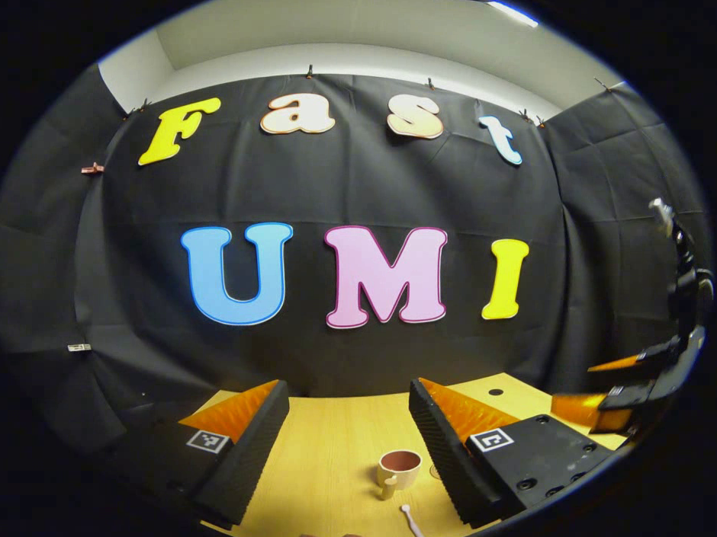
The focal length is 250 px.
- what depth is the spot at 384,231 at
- 0.675m
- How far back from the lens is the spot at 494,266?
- 0.699m
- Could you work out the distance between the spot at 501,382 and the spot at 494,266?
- 0.502m
